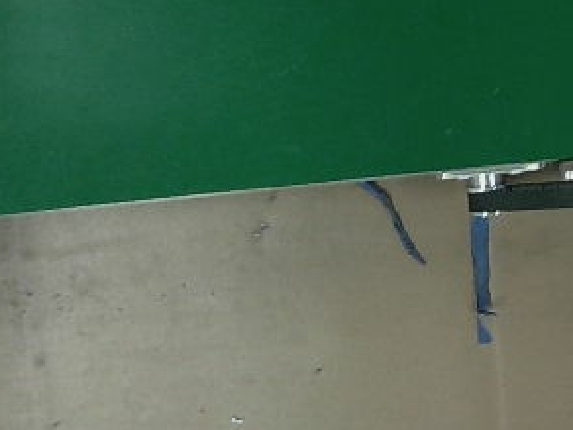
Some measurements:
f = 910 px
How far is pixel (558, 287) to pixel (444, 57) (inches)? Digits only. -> 6.2
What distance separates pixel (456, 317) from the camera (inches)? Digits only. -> 19.6
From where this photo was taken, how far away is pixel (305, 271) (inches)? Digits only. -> 19.8
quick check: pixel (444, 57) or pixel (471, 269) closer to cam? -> pixel (444, 57)
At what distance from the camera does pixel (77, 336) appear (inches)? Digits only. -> 20.7
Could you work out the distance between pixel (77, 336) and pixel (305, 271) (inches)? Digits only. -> 5.1
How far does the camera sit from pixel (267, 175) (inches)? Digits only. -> 16.8
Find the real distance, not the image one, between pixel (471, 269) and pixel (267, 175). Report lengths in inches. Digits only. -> 5.4
